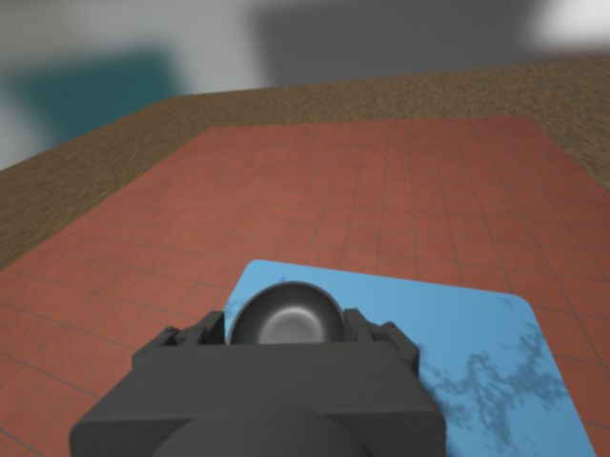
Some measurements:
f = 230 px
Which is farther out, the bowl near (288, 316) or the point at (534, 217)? the point at (534, 217)
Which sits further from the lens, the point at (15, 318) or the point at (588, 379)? the point at (15, 318)
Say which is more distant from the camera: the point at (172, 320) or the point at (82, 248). the point at (82, 248)
